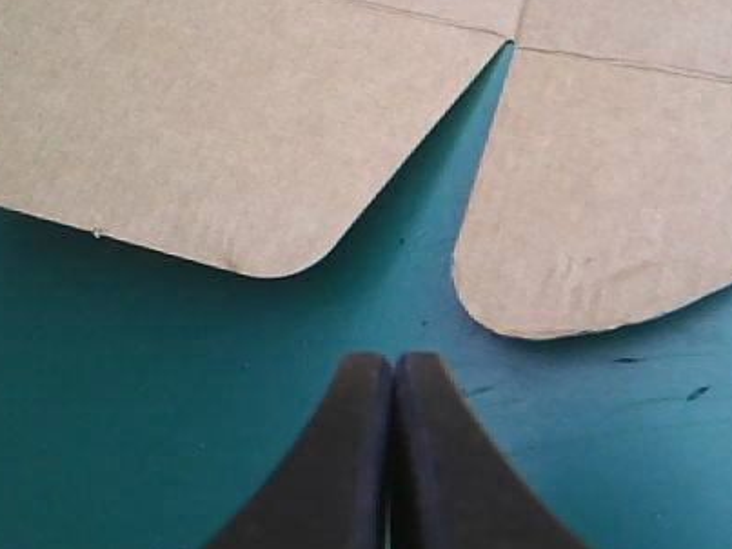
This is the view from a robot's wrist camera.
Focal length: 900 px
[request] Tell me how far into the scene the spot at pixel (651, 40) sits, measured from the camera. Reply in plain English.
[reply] Along the camera's viewing axis, the spot at pixel (651, 40) is 10.0 inches out.
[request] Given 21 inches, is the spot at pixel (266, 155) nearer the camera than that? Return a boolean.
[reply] true
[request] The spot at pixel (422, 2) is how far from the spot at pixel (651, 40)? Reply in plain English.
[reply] A string stretched from the spot at pixel (651, 40) to the spot at pixel (422, 2) would measure 2.8 inches.
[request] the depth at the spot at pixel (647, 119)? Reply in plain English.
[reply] Relative to the camera, the spot at pixel (647, 119) sits at a depth of 9.8 inches.
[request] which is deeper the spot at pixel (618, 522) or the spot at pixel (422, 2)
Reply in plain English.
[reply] Depth comparison of the spot at pixel (618, 522) and the spot at pixel (422, 2): the farther is the spot at pixel (422, 2).
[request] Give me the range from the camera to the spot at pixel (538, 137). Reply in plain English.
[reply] The camera sees the spot at pixel (538, 137) at a depth of 10.1 inches.
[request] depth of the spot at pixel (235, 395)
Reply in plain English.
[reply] The camera's distance to the spot at pixel (235, 395) comes out to 10.6 inches.
